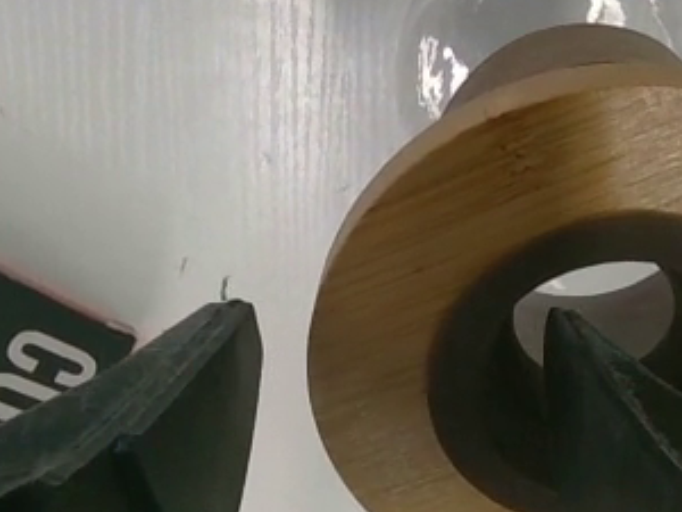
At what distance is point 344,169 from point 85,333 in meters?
0.10

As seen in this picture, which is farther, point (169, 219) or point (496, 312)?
point (169, 219)

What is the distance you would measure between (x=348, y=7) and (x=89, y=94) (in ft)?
0.28

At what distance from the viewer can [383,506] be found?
15.6 centimetres

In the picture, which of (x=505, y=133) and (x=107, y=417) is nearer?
(x=107, y=417)

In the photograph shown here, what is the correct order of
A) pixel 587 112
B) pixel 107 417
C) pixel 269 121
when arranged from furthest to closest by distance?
pixel 269 121
pixel 587 112
pixel 107 417

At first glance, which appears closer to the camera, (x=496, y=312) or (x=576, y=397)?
(x=576, y=397)

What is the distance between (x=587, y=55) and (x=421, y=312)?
60 millimetres

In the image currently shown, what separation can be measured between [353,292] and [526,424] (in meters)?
0.04

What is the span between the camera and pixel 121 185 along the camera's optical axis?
293 mm

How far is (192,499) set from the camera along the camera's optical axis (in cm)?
11.1

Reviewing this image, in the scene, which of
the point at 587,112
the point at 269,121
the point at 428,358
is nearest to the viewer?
the point at 587,112

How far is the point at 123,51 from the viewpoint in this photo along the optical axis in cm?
27.1

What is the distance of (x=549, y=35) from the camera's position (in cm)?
17.8

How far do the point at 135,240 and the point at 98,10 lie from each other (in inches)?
3.01

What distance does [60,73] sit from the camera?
0.28 m

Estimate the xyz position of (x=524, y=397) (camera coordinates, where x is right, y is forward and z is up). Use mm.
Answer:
(32, 154, -25)

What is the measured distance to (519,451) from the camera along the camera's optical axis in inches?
5.99

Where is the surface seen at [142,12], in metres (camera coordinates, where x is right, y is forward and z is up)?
(-0.058, 0.265, 0.072)

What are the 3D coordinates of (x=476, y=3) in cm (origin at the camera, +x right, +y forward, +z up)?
(3.9, 25.4, 7.4)

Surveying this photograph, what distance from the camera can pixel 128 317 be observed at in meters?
0.32

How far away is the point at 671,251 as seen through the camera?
128 mm

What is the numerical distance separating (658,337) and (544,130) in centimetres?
5.9
